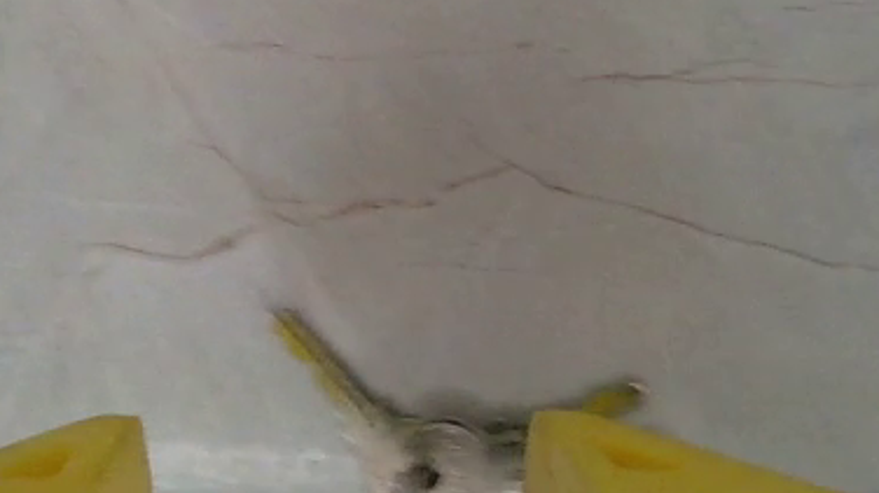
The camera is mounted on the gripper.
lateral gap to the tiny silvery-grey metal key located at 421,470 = 0.6 inches to the right
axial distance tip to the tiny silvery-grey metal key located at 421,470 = 1.4 inches
